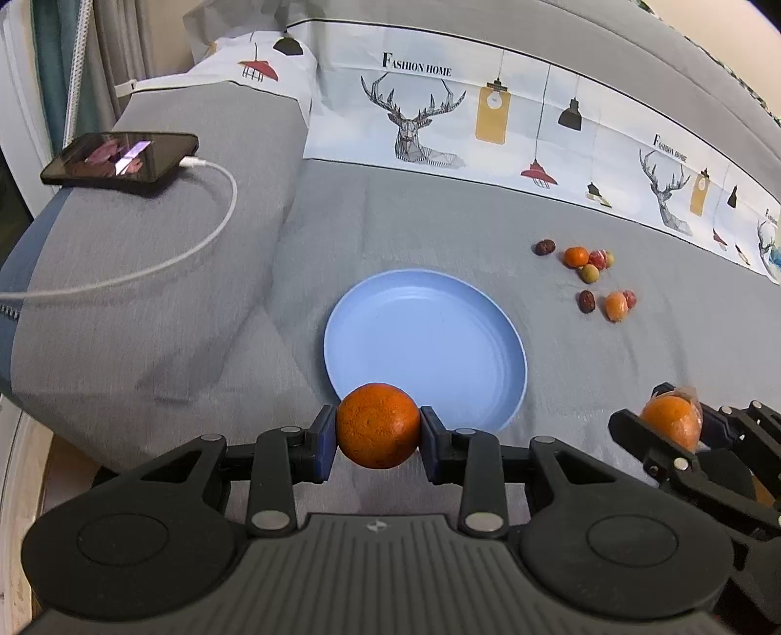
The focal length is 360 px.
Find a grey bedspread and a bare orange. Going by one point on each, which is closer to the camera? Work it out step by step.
Grey bedspread: at (415, 220), depth ≈ 48.2 cm
Bare orange: at (379, 425), depth ≈ 12.9 cm
Compare the depths: 12.9 < 48.2
Answer: bare orange
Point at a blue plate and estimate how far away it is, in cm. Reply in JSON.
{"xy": [425, 337], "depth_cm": 36.9}
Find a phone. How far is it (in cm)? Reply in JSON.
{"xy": [122, 164], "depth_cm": 22.1}
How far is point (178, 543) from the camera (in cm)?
4.8
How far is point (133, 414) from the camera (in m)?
0.167
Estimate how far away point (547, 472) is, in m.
0.075
